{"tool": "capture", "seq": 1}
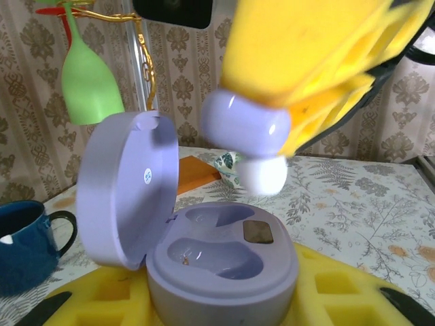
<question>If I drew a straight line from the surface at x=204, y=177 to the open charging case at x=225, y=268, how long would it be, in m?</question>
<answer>0.486</answer>
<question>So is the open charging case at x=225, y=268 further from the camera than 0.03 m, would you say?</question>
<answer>yes</answer>
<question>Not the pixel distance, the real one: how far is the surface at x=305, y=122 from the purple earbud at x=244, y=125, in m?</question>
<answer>0.023</answer>
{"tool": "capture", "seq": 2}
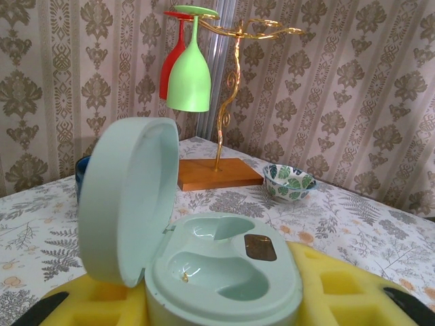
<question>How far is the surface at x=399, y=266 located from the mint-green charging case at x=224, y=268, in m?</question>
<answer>0.516</answer>
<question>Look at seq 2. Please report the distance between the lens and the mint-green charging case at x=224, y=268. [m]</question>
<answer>0.070</answer>
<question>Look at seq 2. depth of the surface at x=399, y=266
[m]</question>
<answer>0.454</answer>
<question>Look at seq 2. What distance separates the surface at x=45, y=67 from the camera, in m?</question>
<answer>0.432</answer>
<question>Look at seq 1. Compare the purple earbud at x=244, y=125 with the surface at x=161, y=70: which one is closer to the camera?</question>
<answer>purple earbud at x=244, y=125</answer>
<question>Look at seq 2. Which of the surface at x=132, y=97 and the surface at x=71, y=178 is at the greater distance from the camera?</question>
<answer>surface at x=132, y=97</answer>
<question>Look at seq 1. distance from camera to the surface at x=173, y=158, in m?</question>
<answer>0.103</answer>
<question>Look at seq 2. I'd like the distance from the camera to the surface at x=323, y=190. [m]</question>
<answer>0.689</answer>
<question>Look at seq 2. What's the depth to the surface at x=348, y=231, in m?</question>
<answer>0.526</answer>
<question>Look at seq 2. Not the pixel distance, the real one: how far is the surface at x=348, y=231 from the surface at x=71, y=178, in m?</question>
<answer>0.558</answer>
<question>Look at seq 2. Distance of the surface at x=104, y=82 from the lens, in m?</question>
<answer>0.542</answer>
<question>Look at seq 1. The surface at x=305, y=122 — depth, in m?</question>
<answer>0.072</answer>
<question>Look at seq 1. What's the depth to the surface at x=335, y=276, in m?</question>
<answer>0.068</answer>
